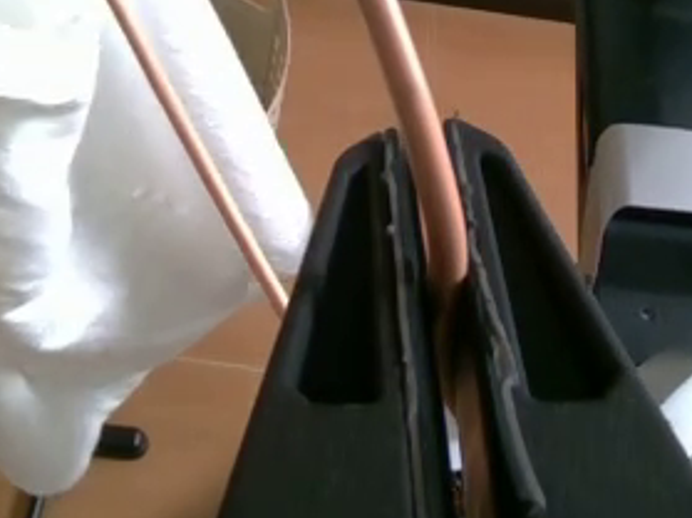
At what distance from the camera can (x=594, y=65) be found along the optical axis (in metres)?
0.443

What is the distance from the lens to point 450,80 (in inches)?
61.40

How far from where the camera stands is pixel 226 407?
1232 millimetres

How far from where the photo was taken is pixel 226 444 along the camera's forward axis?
120.6cm

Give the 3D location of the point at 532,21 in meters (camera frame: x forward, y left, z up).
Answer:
(1.656, -0.389, 0.499)

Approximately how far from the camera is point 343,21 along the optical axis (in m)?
1.601

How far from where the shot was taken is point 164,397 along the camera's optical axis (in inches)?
48.36

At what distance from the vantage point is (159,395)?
4.031ft

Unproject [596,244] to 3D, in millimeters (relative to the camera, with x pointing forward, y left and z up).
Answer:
(405, -125, 8)

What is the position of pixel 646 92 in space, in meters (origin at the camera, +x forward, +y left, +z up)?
(0.428, -0.162, 0.090)

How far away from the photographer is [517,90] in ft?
5.138

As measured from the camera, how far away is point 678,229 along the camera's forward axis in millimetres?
394
